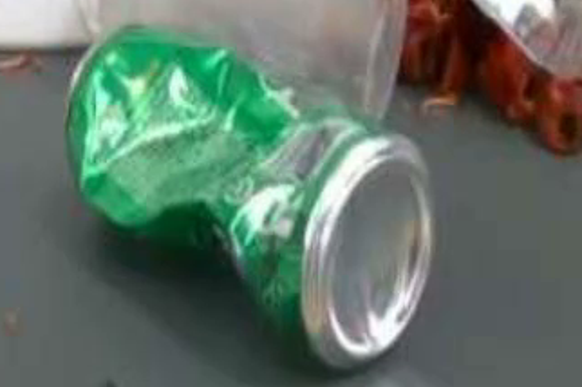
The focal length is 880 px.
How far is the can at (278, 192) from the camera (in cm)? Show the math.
Real size ≈ 14.0 cm
Edge pixels: (82, 61), (423, 289)
Size in pixels = √((423 - 82)² + (289 - 61)²) = 410 px
Depth = focal length × real size / size in pixels = 880 × 14.0 / 410 = 30.0 cm
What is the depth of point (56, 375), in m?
0.253
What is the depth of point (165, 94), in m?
0.312
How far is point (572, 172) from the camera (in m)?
0.420
